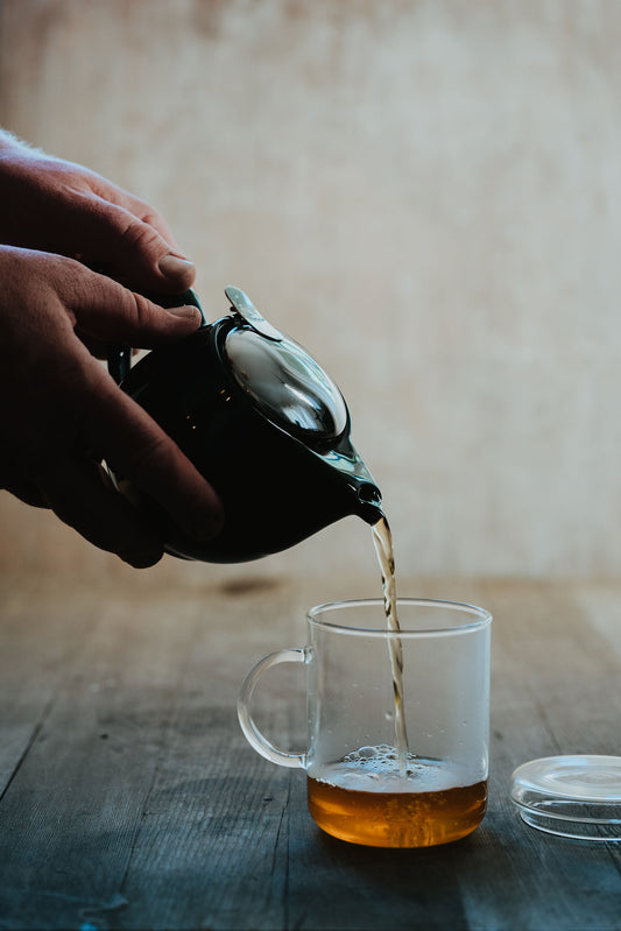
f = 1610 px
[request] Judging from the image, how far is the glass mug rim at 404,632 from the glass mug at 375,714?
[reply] Around 4.8 cm, point to point.
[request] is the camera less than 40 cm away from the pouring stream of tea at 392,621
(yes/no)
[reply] no
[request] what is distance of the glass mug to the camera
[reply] About 72.3 cm.
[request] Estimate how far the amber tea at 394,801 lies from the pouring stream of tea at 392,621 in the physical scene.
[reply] They're about 8.5 cm apart.
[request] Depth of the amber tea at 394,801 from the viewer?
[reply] It's 69.2 cm away.
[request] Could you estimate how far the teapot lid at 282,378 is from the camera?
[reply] It's roughly 73.1 cm from the lens.
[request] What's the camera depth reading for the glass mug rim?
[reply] Maybe 69.8 cm.
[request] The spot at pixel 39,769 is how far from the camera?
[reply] Close to 83.7 cm.
